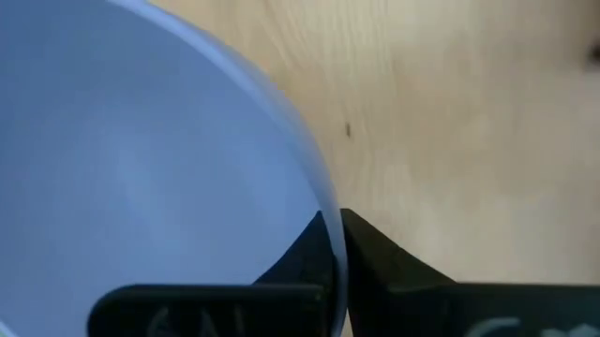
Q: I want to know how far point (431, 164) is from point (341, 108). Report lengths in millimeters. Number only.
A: 69
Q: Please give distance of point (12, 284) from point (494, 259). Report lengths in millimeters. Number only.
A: 260
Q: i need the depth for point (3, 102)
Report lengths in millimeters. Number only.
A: 115
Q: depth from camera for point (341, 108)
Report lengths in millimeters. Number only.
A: 199
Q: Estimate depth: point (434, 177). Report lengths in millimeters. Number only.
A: 197
